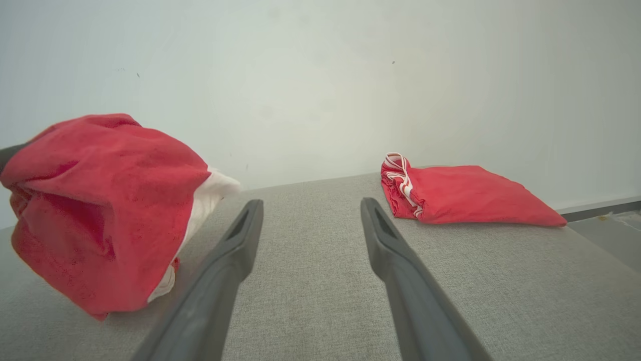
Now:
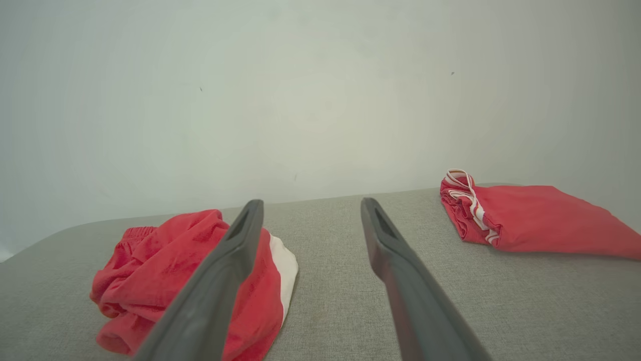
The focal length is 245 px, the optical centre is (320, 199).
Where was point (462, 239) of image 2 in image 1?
[394, 215]
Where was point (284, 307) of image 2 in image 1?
hidden
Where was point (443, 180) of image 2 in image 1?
[383, 164]
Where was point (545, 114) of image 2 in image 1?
[477, 101]
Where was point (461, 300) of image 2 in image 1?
hidden
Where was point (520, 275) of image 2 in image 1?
[440, 244]
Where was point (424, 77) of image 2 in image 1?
[368, 66]
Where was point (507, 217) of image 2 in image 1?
[431, 193]
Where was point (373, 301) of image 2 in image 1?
[308, 276]
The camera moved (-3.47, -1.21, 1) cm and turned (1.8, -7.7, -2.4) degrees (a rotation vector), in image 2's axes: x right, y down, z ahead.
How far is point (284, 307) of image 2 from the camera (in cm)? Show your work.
Match in image 1: hidden, so can't triangulate
Depth ≈ 23.6 cm
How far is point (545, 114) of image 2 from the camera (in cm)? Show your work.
Match in image 1: (477, 101)
Lens distortion: too large to triangulate
Depth ≈ 53.4 cm
